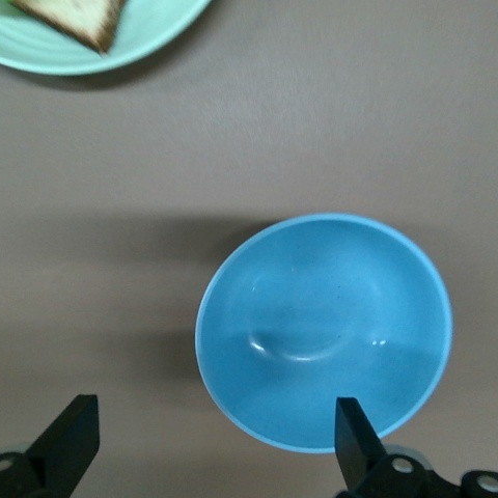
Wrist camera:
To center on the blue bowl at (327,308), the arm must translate right.
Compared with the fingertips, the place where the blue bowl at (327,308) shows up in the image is higher.
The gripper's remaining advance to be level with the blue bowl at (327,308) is 0.091 metres.
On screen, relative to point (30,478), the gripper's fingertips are higher.
